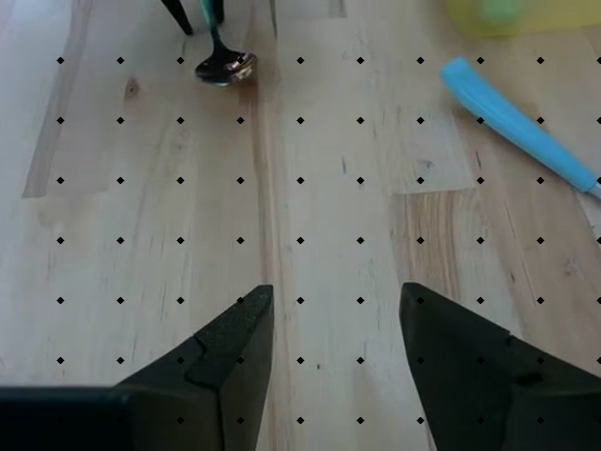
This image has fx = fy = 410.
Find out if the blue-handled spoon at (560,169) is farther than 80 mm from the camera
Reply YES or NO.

YES

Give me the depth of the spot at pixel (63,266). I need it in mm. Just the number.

180

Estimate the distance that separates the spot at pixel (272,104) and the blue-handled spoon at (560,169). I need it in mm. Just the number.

143

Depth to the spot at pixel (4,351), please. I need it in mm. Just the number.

164

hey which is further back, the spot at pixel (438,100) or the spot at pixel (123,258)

spot at pixel (438,100)

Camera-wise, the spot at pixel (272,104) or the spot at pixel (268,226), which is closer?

spot at pixel (268,226)

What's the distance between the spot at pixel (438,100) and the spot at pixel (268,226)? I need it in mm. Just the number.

113

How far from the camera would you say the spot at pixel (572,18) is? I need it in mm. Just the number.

234

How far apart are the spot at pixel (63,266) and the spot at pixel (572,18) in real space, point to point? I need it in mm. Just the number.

303

